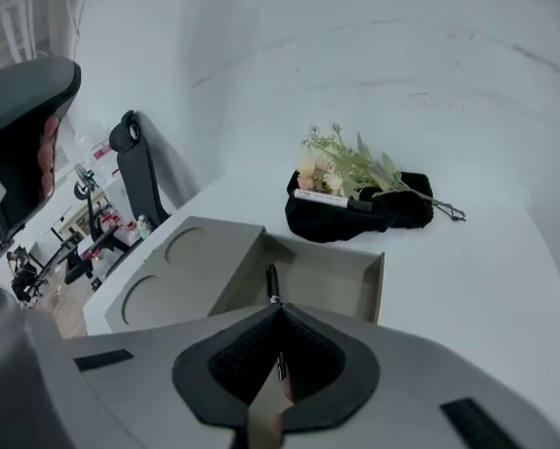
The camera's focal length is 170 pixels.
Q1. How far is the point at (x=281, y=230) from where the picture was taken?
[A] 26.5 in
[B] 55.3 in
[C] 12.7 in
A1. C

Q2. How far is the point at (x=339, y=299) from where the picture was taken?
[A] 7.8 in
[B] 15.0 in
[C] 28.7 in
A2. A

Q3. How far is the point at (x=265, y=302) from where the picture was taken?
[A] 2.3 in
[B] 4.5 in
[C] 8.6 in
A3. C

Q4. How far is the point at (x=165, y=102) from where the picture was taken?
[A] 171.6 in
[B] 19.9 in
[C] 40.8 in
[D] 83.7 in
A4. B

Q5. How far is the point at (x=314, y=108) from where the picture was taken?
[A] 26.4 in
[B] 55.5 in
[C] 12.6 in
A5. C

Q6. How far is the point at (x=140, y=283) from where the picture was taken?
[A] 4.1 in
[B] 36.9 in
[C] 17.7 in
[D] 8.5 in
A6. D

